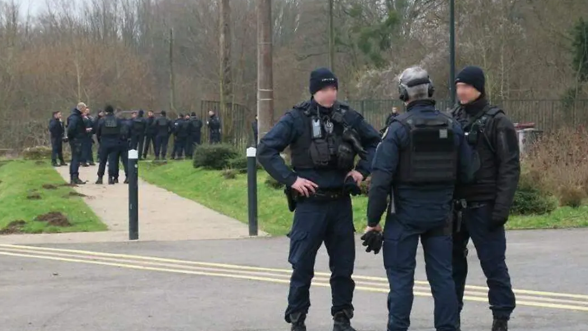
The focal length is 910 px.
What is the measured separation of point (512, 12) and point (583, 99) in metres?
10.2

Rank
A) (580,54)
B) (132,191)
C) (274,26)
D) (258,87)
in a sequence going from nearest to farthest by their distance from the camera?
(132,191), (258,87), (580,54), (274,26)

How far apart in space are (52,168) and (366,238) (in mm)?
22772

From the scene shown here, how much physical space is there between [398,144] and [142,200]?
13.3 m

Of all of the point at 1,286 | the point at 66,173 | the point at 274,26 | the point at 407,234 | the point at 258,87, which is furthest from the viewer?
the point at 274,26

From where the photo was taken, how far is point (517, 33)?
36836mm

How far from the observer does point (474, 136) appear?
236 inches

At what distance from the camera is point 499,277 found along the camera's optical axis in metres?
6.04

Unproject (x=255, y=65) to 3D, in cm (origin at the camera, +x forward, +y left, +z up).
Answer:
(5082, 215, 559)

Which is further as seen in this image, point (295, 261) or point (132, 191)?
point (132, 191)

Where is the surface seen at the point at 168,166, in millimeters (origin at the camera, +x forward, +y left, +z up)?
(28322, 3917, -35)

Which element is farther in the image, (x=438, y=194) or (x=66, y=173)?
(x=66, y=173)

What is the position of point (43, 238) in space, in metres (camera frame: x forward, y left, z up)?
(12.65, 3.48, -1.02)

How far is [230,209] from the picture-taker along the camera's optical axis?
1667 cm

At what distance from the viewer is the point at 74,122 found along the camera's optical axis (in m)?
22.4

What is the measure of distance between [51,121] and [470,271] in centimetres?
2012

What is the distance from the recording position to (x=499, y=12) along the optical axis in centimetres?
3712

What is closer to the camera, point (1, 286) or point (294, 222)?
point (294, 222)

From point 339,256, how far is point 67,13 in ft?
202

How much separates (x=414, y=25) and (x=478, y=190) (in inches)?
1599

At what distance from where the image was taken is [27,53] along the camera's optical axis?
5377 centimetres

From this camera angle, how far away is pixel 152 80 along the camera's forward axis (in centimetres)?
6053

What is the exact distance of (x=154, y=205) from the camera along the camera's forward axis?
17.4 m
